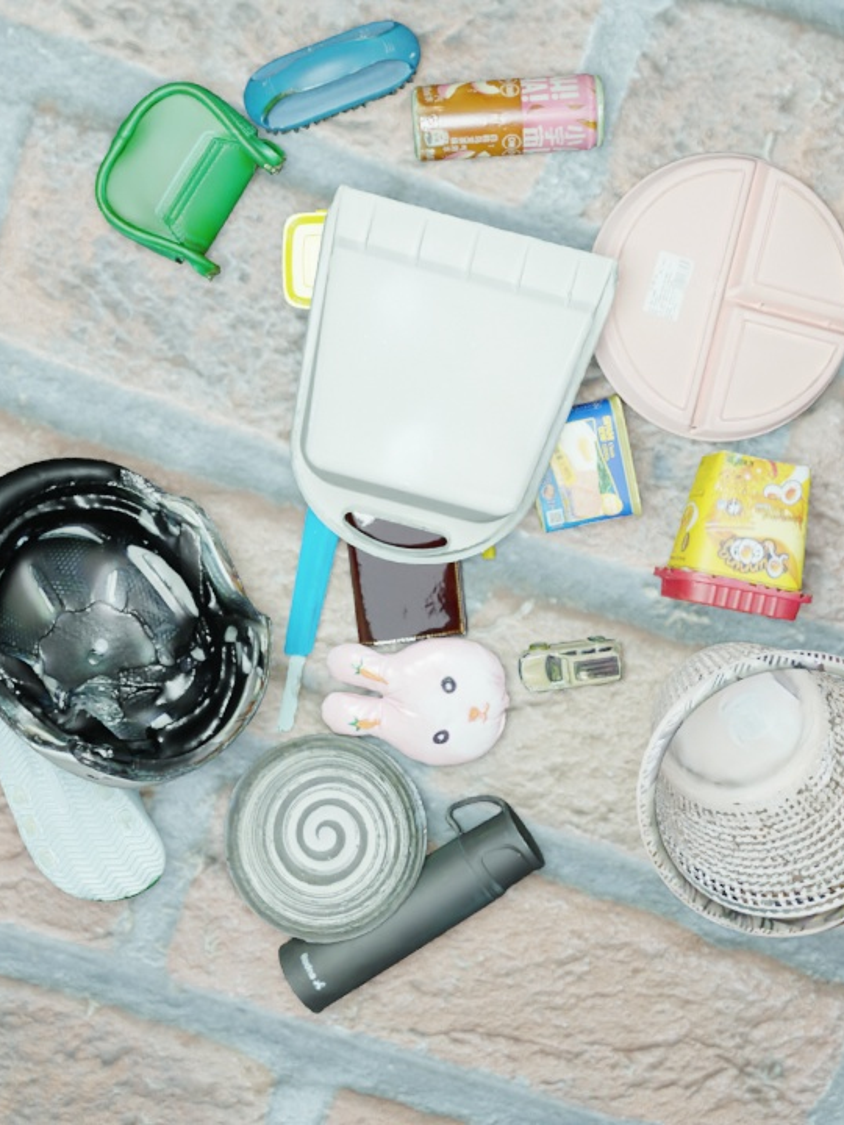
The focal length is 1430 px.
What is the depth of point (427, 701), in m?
1.196
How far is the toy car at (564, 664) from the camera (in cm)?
122.9
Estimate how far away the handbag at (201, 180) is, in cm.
112.5
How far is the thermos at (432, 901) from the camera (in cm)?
126.5
